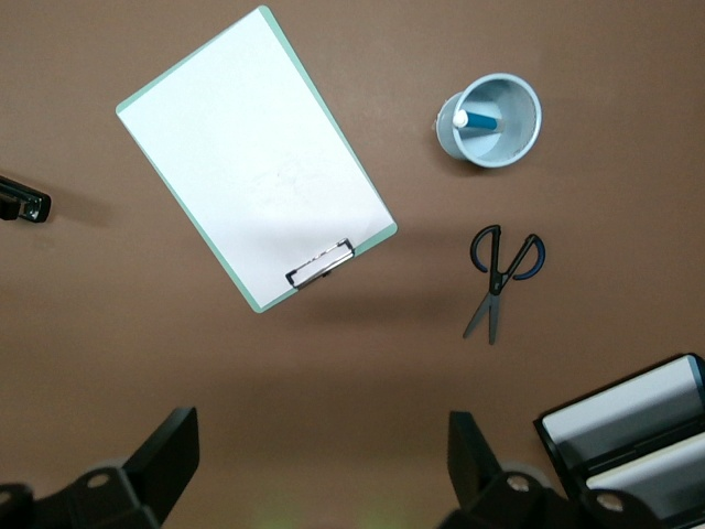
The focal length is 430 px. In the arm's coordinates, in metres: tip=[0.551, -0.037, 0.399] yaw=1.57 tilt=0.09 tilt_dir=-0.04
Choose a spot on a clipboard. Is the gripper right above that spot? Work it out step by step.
Clipboard: pixel (236, 129)
Where the gripper would land: (344, 249)
Gap right in the picture ≈ -0.130 m
Gap up in the picture ≈ 0.150 m
Picture right, in the arm's axes = (cos(yaw), sin(yaw)) = (cos(1.57), sin(1.57)) = (0.001, 1.000)
Picture up, in the arm's axes = (-sin(yaw), cos(yaw)) = (-1.000, 0.001)
Move = gap right × picture right + gap up × picture up = -0.130 × (0.001, 1.000) + 0.150 × (-1.000, 0.001) = (-0.150, -0.130) m
New position = tip + move = (0.551, -0.037) + (-0.150, -0.130) = (0.401, -0.167) m
Length of the move = √((-0.150)² + (-0.130)²) = 0.198 m
Lined up (within 0.02 m)? 0.198 ≥ 0.02, so no
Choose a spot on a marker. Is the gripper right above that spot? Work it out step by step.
Marker: pixel (464, 120)
Where the gripper would land: (344, 249)
Gap right in the picture ≈ 0.119 m
Gap up in the picture ≈ 0.144 m
Picture right, in the arm's axes = (cos(yaw), sin(yaw)) = (cos(1.57), sin(1.57)) = (0.001, 1.000)
Picture up, in the arm's axes = (-sin(yaw), cos(yaw)) = (-1.000, 0.001)
Move = gap right × picture right + gap up × picture up = 0.119 × (0.001, 1.000) + 0.144 × (-1.000, 0.001) = (-0.144, 0.119) m
New position = tip + move = (0.551, -0.037) + (-0.144, 0.119) = (0.407, 0.082) m
Length of the move = √((-0.144)² + 0.119²) = 0.187 m
Lined up (within 0.02 m)? 0.187 ≥ 0.02, so no
